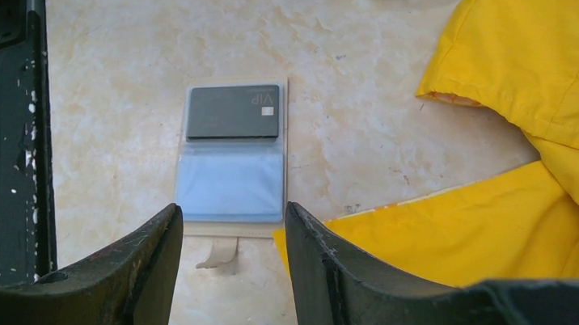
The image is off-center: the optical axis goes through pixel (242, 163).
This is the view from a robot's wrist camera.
Where would the dark grey credit card be in the camera's coordinate system (x right, y up, z backward)? Give x, y, z in centimetres.
(-1.1, 4.9, -33.2)
